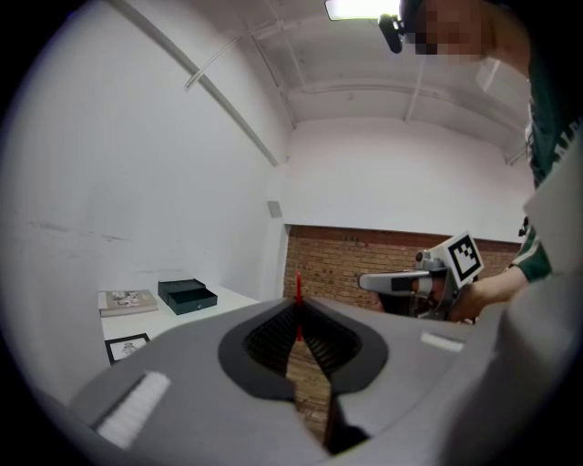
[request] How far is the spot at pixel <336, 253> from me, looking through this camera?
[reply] 1.51 m
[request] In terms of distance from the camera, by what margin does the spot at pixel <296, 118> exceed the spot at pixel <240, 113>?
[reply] 0.90 m
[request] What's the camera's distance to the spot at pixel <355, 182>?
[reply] 1.40 m
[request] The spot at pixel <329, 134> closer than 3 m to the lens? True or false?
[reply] True
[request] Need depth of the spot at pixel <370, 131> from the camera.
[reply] 1.46 m
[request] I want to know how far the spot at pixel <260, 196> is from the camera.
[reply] 1.41 m
